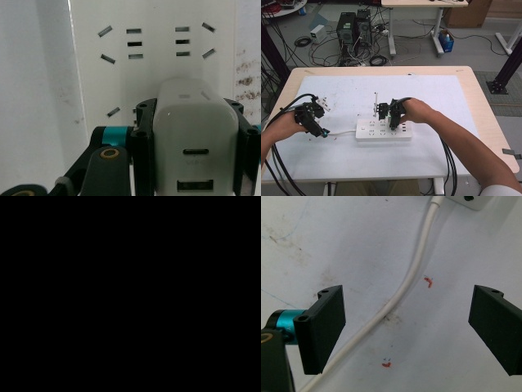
Q: What's the camera depth reading for the point at (104,43)? Give it in m.
A: The depth is 0.117 metres.
Q: Quick one: the point at (229,88) nearer the lens than the white USB charger at pixel (195,160)?
A: No
Q: Does the point at (132,52) sit beyond the 0.073 metres mark from the camera?
A: Yes
Q: Work out how far the point at (54,61) is from the camera's viewpoint. Give it in m.
A: Depth: 0.147 metres.
